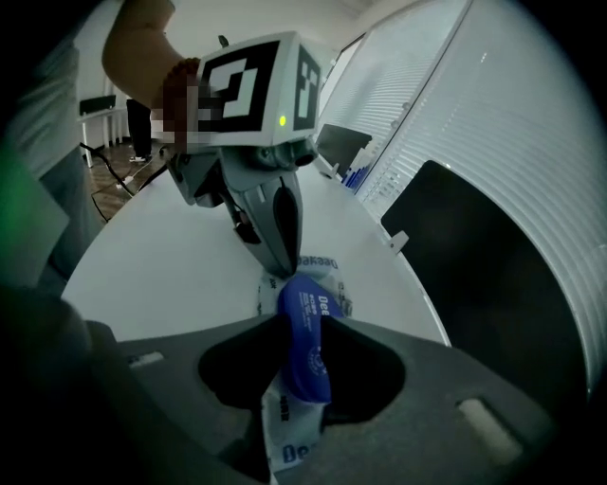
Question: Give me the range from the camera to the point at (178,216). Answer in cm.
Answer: 16.0

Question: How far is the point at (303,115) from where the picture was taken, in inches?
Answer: 2.9

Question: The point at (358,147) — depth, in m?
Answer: 0.568

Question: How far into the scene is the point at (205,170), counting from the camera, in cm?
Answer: 7.5

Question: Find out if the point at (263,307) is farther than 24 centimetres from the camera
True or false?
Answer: false

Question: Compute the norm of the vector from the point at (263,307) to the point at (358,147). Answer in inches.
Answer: 28.7

